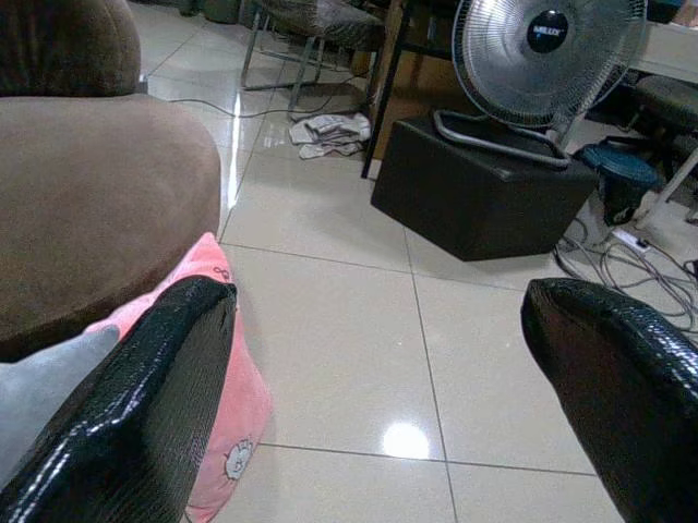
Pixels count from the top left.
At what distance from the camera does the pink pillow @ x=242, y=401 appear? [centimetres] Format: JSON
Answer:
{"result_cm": 67.7}
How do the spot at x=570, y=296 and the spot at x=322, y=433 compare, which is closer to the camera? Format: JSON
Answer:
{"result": "spot at x=570, y=296"}
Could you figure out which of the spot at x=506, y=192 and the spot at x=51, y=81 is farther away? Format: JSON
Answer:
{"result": "spot at x=506, y=192"}
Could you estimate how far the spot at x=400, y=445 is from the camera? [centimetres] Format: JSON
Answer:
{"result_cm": 85.2}
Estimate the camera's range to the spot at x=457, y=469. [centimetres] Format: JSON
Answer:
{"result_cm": 83.8}
